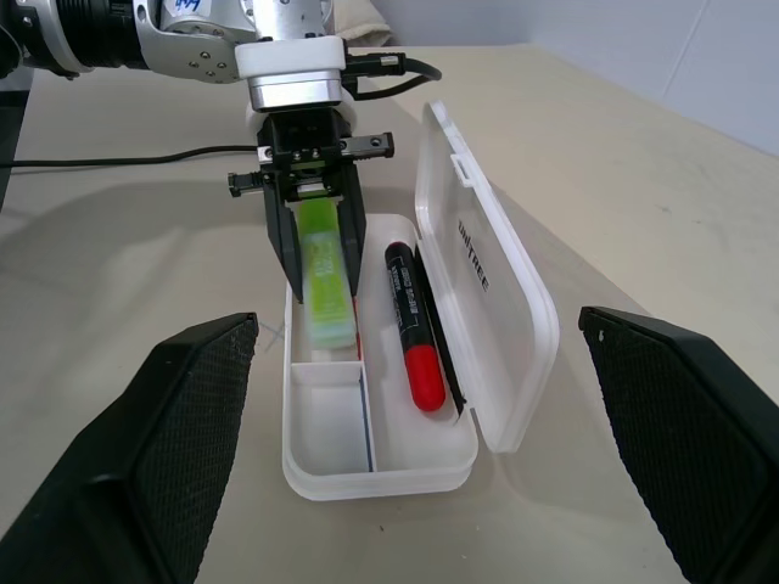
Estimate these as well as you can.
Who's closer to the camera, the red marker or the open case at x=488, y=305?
the open case

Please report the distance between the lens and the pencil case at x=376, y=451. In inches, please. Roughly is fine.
9 in

